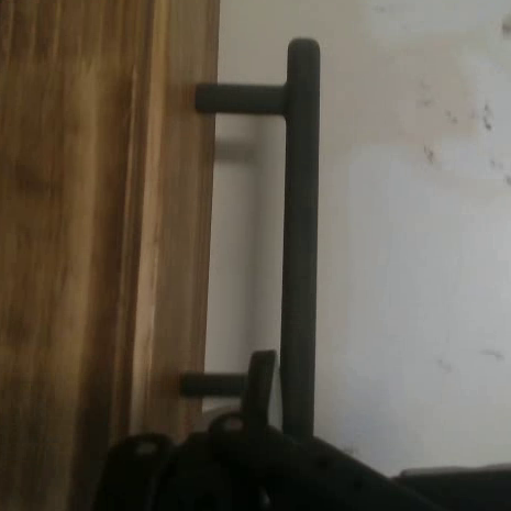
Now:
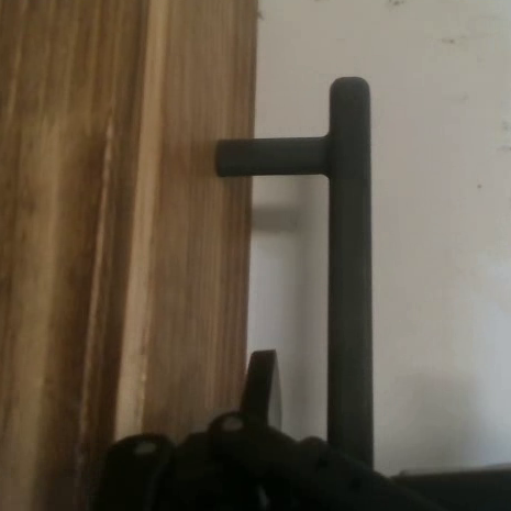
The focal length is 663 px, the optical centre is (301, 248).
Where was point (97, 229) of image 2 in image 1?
[127, 148]
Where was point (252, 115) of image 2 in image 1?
[215, 62]
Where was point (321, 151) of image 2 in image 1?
[281, 98]
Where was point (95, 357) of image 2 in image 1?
[127, 241]
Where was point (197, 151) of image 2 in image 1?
[185, 91]
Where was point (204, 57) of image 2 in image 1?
[190, 14]
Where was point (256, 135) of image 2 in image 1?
[218, 79]
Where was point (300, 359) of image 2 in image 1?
[252, 267]
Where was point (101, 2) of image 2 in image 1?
out of view
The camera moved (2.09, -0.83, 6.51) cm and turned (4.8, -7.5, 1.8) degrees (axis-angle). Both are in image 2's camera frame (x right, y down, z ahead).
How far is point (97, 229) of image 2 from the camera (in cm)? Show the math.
In image 1: (127, 148)
Lens distortion: small
With the camera's turn undone = (127, 148) rotated by (-4.8, 7.5, -1.8) degrees = (216, 210)
Disparity in x = 216 - 97 = 119 px
Pixels from centre = 216 - 301 = -85 px
Depth = (focal length * move right - pixels from centre * move ahead) / disparity = (663 * 2.09 - (-85) * 6.51) / 119 = (1385.67 - (-553.35)) / 119 = 1939.02 / 119 = 16.3 cm
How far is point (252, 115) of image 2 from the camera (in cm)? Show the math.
In image 1: (215, 62)
Lens distortion: small
With the camera's turn undone = (215, 62) rotated by (-4.8, 7.5, -1.8) degrees = (298, 123)
Disparity in x = 298 - 252 = 46 px
Pixels from centre = 298 - 301 = -3 px
Depth = (focal length * move right - pixels from centre * move ahead) / disparity = (663 * 2.09 - (-3) * 6.51) / 46 = (1385.67 - (-19.53)) / 46 = 1405.2 / 46 = 30.5 cm
